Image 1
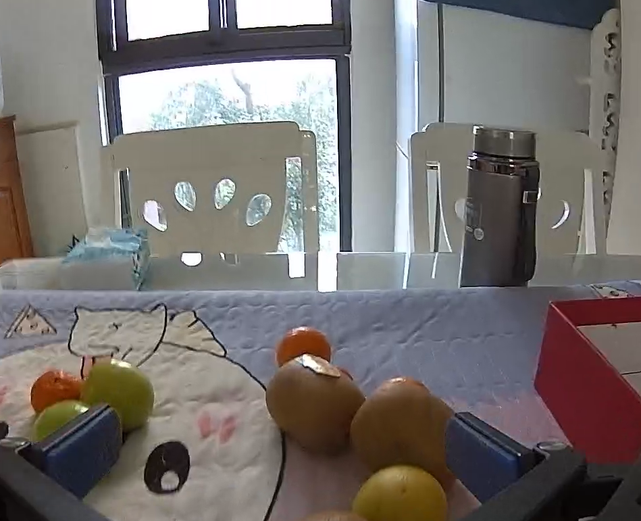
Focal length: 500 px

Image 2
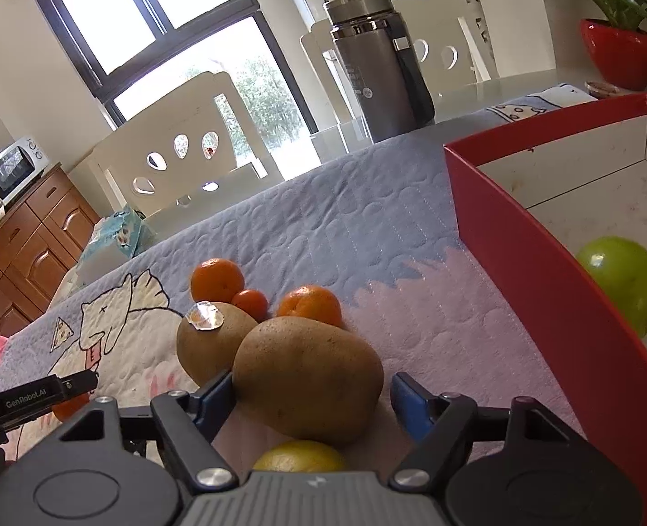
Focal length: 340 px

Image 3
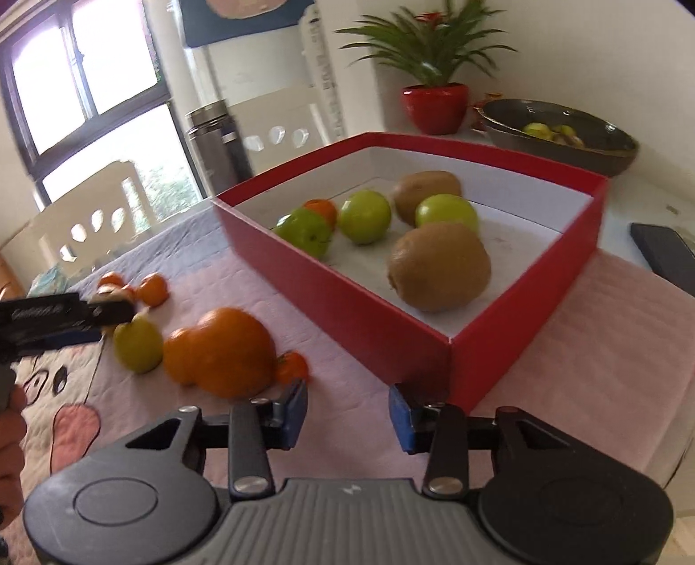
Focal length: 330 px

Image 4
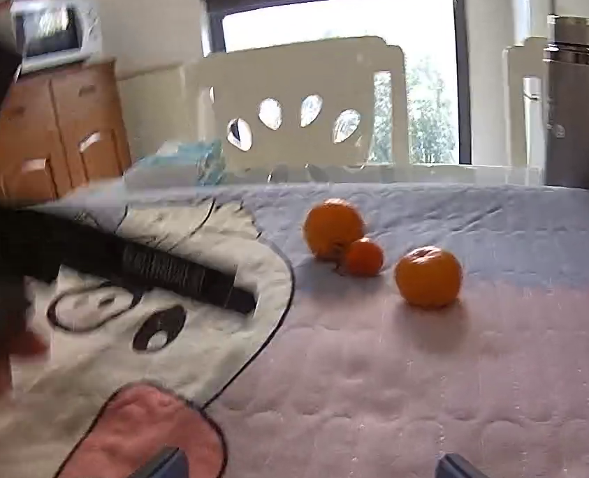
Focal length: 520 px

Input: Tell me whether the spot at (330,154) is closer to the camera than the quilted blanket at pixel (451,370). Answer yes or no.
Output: No
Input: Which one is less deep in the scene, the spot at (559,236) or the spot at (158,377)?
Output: The spot at (158,377)
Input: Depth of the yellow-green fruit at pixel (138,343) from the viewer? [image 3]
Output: Approximately 22 cm
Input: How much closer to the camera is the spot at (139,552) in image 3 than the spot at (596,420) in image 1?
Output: 22 cm
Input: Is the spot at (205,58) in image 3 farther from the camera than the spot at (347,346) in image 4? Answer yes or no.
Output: Yes
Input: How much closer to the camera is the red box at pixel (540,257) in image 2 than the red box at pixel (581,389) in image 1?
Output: 16 cm
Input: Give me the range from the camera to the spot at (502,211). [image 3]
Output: Approximately 30 cm
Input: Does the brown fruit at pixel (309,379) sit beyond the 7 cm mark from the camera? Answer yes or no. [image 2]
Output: Yes
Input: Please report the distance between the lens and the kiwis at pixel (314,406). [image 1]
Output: Approximately 28 cm
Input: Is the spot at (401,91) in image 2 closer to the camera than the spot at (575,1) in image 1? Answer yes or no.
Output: Yes
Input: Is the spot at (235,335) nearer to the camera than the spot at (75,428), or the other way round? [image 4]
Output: The spot at (75,428)
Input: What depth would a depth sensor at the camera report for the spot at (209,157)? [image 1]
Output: Approximately 80 cm
